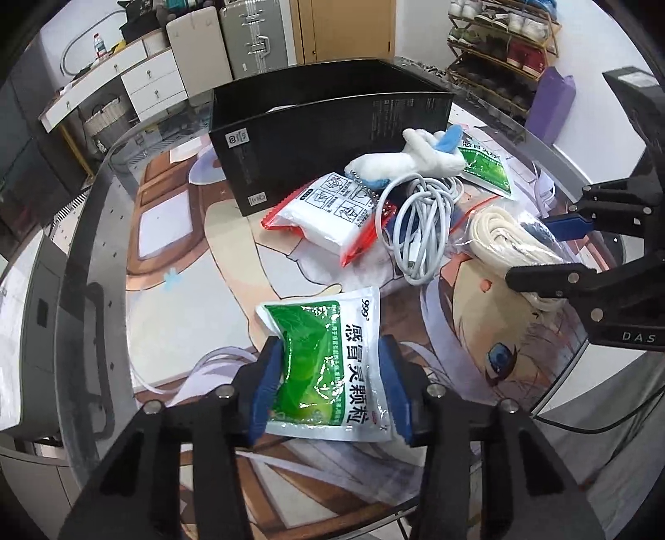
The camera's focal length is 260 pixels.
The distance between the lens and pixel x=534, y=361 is one hundred fourteen millimetres.
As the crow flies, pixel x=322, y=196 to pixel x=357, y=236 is thirty-four millimetres.
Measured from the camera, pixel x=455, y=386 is one hundred fourteen millimetres away.
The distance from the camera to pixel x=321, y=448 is one hundred three millimetres.
